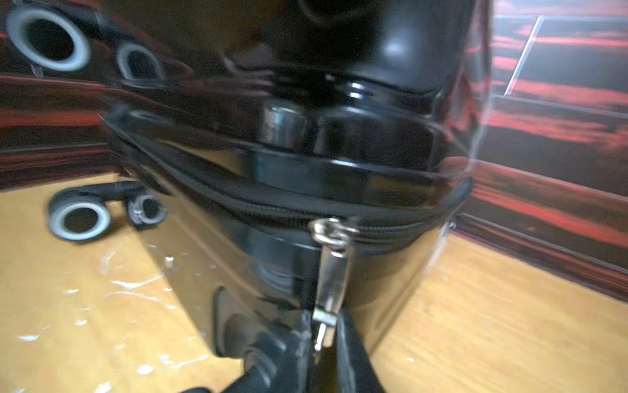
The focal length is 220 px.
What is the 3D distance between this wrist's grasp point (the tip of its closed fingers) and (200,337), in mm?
178

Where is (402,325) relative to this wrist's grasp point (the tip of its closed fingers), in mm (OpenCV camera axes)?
(102, 92, 165)

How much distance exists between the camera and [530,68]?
0.37m

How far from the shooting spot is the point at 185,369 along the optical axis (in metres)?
0.19

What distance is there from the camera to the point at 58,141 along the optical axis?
42.1cm

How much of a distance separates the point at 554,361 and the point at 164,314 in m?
0.43

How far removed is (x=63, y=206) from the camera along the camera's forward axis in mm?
265

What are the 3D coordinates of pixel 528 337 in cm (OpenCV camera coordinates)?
(26.9, 16.7, 27.7)

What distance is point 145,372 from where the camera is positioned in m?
0.18

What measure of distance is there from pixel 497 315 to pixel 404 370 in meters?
0.18

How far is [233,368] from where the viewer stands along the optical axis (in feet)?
0.63

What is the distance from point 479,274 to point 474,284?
0.04m

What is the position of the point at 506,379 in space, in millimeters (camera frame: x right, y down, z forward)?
(196, 176, 225)

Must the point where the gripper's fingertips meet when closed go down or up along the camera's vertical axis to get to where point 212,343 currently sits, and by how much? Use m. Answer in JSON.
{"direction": "down", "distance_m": 0.074}

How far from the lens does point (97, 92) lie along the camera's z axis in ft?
1.47

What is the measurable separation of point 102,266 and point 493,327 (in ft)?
1.59

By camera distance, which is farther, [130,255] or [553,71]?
[553,71]

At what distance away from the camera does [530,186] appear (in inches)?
16.18

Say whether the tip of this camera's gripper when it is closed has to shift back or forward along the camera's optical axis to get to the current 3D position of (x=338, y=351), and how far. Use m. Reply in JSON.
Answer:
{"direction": "back", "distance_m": 0.023}

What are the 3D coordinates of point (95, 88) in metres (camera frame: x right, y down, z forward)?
(-0.445, -0.201, 0.443)

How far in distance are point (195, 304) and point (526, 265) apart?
562 millimetres

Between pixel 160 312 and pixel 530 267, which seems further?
pixel 530 267

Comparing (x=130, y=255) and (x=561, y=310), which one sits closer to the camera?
(x=130, y=255)

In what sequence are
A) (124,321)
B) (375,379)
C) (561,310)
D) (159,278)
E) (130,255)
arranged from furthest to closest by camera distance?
(561,310) > (130,255) > (159,278) > (124,321) > (375,379)

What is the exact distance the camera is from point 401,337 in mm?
246

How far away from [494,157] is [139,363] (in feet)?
1.93

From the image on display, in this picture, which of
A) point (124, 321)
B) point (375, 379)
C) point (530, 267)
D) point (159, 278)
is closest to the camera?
point (375, 379)
